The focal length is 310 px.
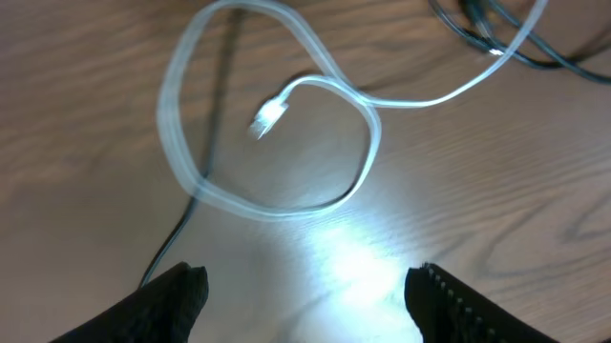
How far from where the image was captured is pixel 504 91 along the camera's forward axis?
262 mm

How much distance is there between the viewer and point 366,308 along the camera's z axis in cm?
30.1

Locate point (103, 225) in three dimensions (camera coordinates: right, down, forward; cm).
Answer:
(-16.6, 4.3, 24.9)

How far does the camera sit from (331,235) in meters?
0.28

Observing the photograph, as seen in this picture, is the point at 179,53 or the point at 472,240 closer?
the point at 179,53

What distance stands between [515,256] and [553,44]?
198 mm

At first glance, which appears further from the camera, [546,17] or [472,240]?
[472,240]

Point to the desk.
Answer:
[496,210]

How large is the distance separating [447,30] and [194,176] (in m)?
0.23

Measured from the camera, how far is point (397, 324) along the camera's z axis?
31.1 cm

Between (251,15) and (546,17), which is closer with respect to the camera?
(251,15)

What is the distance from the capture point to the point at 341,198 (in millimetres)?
269

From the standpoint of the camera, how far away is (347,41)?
0.24m

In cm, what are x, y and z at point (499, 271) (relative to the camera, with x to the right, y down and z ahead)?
(19.3, 10.0, 30.9)

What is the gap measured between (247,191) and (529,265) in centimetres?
29.1

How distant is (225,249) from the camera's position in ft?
0.88

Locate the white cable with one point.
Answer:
(269, 114)

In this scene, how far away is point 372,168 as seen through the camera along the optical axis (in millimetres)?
265

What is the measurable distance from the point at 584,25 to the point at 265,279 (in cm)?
34.7
